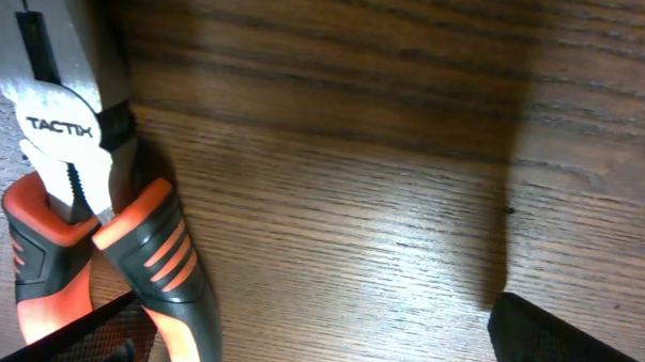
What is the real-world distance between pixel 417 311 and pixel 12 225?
104 mm

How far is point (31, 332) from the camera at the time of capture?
9.1cm

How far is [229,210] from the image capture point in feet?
0.294

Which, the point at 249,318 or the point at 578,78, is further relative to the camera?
the point at 249,318

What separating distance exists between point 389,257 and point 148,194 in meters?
0.062

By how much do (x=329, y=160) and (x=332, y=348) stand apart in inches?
2.70

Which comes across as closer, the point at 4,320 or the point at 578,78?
the point at 578,78

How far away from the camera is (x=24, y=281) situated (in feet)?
0.271

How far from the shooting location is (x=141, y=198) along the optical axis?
7.6 cm

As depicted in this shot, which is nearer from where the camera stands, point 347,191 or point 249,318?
point 347,191

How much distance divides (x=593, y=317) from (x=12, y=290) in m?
0.179

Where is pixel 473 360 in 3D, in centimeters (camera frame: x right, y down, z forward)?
(4.9, 5.9, 11.2)

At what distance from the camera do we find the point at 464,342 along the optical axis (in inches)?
4.27

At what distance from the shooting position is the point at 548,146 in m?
0.076

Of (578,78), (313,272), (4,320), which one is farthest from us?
(4,320)

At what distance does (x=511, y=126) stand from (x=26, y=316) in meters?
0.126

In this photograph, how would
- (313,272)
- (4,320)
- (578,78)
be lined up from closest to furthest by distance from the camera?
(578,78) → (313,272) → (4,320)

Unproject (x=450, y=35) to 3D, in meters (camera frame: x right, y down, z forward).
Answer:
(0.025, -0.028, 0.067)

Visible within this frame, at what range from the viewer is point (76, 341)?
6.6 cm

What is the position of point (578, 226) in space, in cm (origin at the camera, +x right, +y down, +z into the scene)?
(6.4, 1.1, 8.5)

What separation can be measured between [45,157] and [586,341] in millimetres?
112

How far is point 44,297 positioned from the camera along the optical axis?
3.33 inches

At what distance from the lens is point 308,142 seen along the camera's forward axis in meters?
0.079
